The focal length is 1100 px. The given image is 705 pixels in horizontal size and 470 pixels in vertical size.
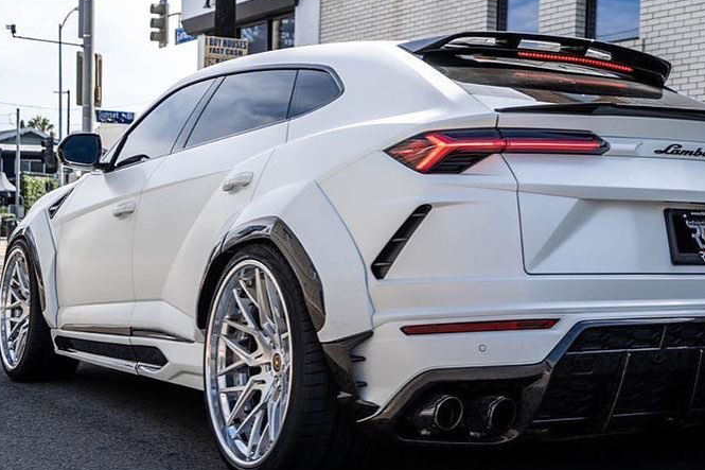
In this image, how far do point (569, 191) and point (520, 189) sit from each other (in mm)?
170

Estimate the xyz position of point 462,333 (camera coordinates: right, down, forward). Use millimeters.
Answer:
(329, 295, 3281)

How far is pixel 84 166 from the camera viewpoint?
19.4 ft

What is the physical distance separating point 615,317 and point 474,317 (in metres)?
0.45

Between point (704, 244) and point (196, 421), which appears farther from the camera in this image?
point (196, 421)

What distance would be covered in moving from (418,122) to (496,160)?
0.29m

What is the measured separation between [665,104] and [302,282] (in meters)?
1.46

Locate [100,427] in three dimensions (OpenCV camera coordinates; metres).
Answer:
(-1.14, 0.87, 5.01)

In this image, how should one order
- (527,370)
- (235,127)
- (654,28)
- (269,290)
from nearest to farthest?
1. (527,370)
2. (269,290)
3. (235,127)
4. (654,28)

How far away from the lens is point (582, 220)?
3.45 m

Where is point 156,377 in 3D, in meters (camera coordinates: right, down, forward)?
(-0.85, 0.61, 4.77)

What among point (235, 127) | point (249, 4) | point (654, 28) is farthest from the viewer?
point (249, 4)

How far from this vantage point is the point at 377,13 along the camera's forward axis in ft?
57.6

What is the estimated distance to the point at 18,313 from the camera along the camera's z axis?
6487 millimetres

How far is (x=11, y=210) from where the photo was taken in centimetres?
5485

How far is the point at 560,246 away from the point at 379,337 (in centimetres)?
63

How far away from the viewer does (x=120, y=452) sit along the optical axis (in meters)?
4.49

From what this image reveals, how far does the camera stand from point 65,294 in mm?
5785

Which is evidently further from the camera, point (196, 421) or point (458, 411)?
point (196, 421)

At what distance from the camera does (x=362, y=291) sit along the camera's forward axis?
136 inches

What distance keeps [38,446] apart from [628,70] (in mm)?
2884

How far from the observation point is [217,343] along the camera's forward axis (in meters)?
4.18
